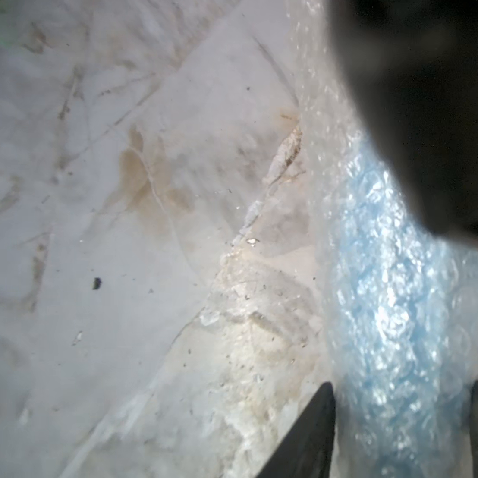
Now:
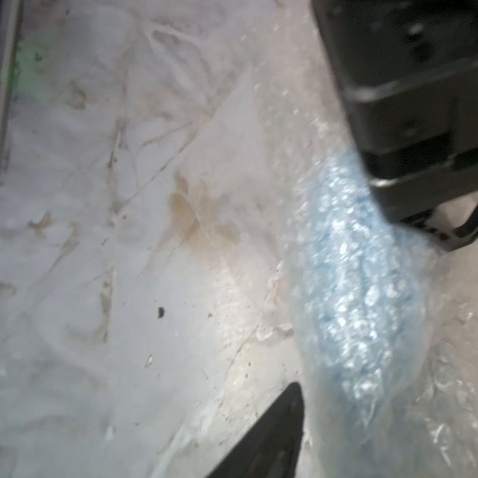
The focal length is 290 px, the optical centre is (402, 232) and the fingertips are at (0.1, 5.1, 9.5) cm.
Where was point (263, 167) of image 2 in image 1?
[229, 126]
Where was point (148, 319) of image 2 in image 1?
[82, 289]
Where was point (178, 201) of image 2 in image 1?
[131, 159]
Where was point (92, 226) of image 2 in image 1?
[35, 181]
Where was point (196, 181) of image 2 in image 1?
[152, 138]
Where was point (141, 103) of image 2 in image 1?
[103, 49]
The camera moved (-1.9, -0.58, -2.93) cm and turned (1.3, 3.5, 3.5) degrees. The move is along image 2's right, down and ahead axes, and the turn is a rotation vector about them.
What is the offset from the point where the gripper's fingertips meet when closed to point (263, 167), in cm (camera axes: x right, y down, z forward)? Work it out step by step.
Match in image 1: (229, 126)
Lens distortion: small
Without the rotation = (229, 126) rotated by (-1.3, -3.5, -3.5) degrees = (199, 141)
Shift in x = 199 - 263 = -64 px
Pixels from centre = 199 - 402 = -203 px
Depth = (focal length × move right - pixels from centre × move ahead) / shift = (290 × (-1.9) - (-203) × (-2.93)) / (-64) = (-551 - 594.79) / (-64) = -1145.79 / (-64) = 17.9 cm
Right of the camera ≈ -8.6 cm
Down from the camera ≈ -3.8 cm
Offset = (right, down, depth) - fingertips = (-8.6, -3.8, 17.9) - (0.1, 5.1, 9.5) = (-8.7, -8.9, 8.4) cm
Would closing now pinch that exact spot? no
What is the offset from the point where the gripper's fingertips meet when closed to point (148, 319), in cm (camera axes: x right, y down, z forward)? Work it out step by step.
Match in image 1: (82, 289)
Lens distortion: small
Without the rotation = (82, 289) rotated by (-1.3, -3.5, -3.5) degrees = (43, 322)
Shift in x = 43 - 148 = -105 px
Pixels from centre = 43 - 402 = -359 px
Depth = (focal length × move right - pixels from centre × move ahead) / shift = (290 × (-1.9) - (-359) × (-2.93)) / (-105) = (-551 - 1051.87) / (-105) = -1602.87 / (-105) = 15.3 cm
Right of the camera ≈ -13.4 cm
Down from the camera ≈ 4.3 cm
Offset = (right, down, depth) - fingertips = (-13.4, 4.3, 15.3) - (0.1, 5.1, 9.5) = (-13.5, -0.8, 5.8) cm
Would closing now pinch that exact spot? no
